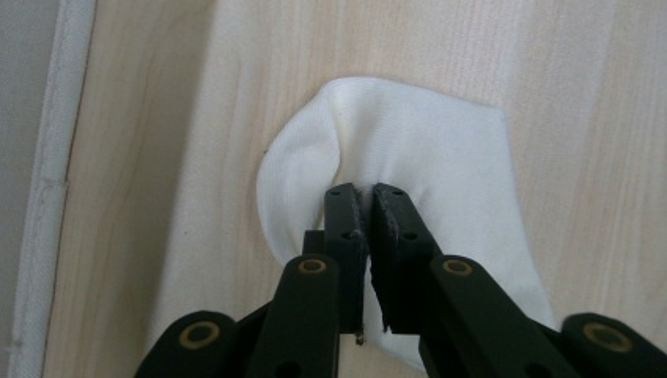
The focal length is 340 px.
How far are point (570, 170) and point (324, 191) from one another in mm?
92

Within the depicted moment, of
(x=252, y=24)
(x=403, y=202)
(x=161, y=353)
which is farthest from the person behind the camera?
(x=252, y=24)

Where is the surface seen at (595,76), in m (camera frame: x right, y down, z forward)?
(0.093, -0.040, 0.120)

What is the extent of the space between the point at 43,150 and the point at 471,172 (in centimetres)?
13.1

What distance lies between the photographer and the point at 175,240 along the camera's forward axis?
11.8 centimetres

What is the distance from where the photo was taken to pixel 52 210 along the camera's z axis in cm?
11.0

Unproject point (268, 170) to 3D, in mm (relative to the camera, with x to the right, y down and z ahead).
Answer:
(-22, -6, 118)

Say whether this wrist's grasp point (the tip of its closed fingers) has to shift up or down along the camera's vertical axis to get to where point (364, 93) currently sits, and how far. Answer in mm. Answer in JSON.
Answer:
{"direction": "up", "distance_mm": 35}

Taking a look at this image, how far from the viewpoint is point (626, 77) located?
0.121m

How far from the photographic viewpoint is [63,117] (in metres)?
0.108

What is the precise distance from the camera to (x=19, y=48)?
105 mm

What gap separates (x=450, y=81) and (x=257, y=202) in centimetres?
7.9

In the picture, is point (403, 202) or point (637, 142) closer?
point (403, 202)

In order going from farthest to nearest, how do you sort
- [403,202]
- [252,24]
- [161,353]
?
[252,24] → [403,202] → [161,353]

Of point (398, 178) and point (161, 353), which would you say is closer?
point (161, 353)

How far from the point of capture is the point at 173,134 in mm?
115

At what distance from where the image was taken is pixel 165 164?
0.379ft

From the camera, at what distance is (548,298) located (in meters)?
0.123

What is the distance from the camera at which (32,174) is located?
0.104 m

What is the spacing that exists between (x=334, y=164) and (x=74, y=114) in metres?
0.087

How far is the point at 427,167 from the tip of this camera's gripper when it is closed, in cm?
2.6

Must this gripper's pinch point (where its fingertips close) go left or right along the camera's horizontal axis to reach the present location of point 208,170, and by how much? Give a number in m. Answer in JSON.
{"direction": "left", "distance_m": 0.052}

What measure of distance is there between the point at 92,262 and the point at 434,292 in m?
0.115

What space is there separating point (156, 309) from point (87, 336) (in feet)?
0.086

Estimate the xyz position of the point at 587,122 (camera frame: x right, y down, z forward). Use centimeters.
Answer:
(9.1, -2.4, 12.2)

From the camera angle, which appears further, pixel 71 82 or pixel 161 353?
pixel 71 82

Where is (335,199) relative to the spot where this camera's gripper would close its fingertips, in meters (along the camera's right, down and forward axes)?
(-0.009, -0.005, -0.020)
